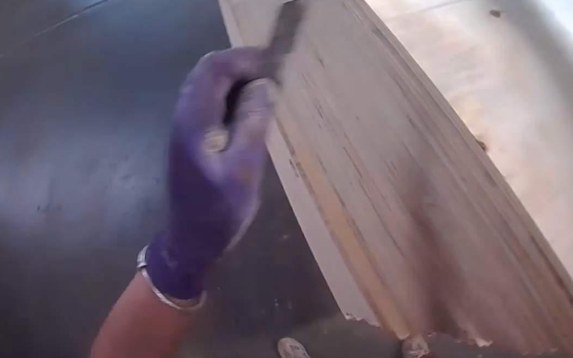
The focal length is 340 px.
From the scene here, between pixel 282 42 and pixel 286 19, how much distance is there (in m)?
0.015

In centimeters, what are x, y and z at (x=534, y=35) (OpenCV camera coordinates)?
(21.7, -12.1, 21.8)

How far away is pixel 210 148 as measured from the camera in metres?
0.192

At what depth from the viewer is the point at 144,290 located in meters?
0.226

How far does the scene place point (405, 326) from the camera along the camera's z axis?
512mm

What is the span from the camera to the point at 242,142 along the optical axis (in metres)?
0.195

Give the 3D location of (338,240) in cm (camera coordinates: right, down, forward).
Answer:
(9.4, 11.5, 62.1)

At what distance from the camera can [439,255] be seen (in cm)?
30.3

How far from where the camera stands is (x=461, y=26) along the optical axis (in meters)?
0.224

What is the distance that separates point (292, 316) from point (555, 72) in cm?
142.7

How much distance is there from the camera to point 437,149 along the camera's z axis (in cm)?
23.1

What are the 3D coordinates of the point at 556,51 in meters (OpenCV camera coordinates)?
(0.236, -0.105, 0.210)

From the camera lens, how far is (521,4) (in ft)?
0.764

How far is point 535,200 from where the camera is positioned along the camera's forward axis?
167 mm
